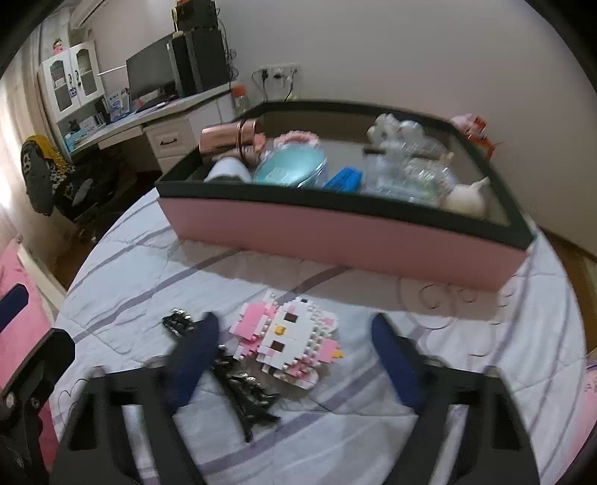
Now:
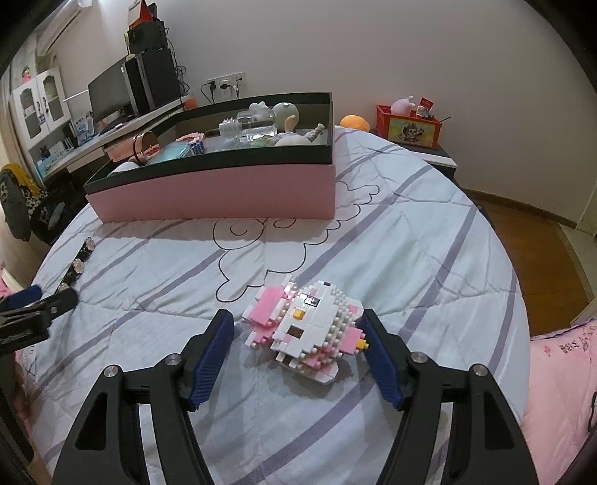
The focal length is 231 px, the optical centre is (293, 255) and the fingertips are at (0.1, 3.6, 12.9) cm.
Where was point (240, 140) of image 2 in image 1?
[403, 171]
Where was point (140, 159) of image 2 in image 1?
[247, 158]
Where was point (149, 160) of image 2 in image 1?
[261, 163]
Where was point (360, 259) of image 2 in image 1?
[524, 339]
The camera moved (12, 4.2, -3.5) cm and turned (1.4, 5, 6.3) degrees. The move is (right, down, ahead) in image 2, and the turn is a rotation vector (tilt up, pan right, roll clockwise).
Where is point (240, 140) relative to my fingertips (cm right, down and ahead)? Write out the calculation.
In image 1: (403, 171)
Lens distortion: too large to triangulate
Depth ≈ 20.2 cm
Right of the camera ≈ -5.2 cm
Down from the camera ≈ -11.4 cm
Offset = (right, down, depth) − fingertips = (-5.2, -11.4, 20.2) − (0.1, 3.6, 12.9) = (-5.3, -15.0, 7.3) cm
If I closed now, would that point be between the fingertips? no
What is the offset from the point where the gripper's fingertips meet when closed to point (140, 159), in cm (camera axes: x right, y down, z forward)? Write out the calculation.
In image 1: (247, 158)
Lens distortion: too large to triangulate
Depth ≈ 21.4 cm
Right of the camera ≈ -18.4 cm
Down from the camera ≈ -11.5 cm
Offset = (right, down, depth) − fingertips = (-18.4, -11.5, 21.4) − (0.1, 3.6, 12.9) = (-18.5, -15.1, 8.5) cm
If I closed now, would that point be between the fingertips? no
